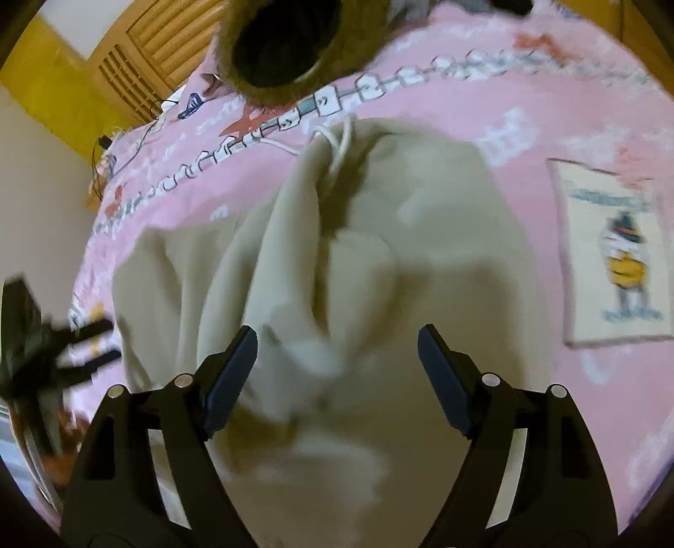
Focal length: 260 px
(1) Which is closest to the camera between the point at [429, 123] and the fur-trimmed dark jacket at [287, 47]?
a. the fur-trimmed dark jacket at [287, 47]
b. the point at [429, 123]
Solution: b
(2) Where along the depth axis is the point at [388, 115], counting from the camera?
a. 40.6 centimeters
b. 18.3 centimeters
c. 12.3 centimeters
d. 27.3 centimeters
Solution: d
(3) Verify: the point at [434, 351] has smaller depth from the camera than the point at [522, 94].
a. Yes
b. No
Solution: a
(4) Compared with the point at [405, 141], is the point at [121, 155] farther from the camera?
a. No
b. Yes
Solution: b
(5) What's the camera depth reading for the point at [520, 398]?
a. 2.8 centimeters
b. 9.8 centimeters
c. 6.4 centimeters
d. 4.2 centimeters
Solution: c
